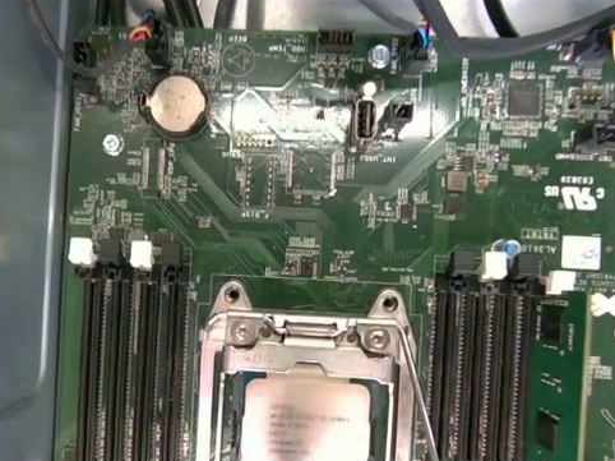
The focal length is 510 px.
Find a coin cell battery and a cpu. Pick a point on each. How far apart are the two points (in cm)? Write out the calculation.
Coin cell battery: pixel (176, 102), depth ≈ 17.7 cm
Cpu: pixel (311, 428), depth ≈ 17.2 cm
Gap across the image ≈ 12.2 cm
Depth gap = 17.7 - 17.2 = 0.5 cm
Total distance = sqrt(gap across the image^2 + depth gap^2) = sqrt(12.2^2 + 0.5^2) = 12.2 cm
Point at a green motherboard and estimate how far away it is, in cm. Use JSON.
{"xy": [281, 197], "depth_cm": 18.2}
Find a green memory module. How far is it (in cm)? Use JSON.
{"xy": [560, 441], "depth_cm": 15.3}
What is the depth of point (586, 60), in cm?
17.7
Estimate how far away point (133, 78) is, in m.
0.184
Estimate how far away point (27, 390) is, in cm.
16.7
